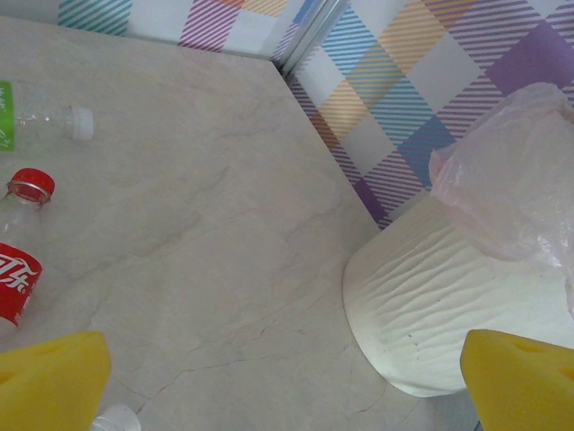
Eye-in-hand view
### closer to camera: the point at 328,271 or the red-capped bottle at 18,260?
the red-capped bottle at 18,260

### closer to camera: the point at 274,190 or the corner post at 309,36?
the point at 274,190

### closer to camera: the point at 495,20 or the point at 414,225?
the point at 414,225

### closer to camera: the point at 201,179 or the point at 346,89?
the point at 201,179

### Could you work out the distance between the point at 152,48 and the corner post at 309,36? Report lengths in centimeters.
31.3cm

